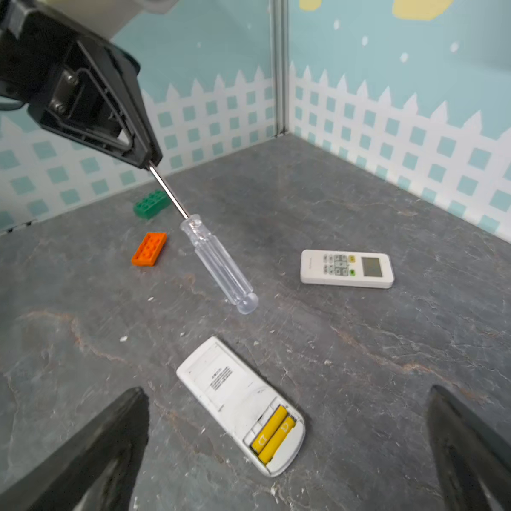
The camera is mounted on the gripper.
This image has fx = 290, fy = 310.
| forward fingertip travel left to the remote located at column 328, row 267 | 29.7 centimeters |
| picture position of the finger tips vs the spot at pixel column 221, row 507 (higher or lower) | higher |
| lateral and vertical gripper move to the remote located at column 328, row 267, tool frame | right by 6.5 centimeters / down by 12.8 centimeters |
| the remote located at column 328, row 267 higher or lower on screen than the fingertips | higher |
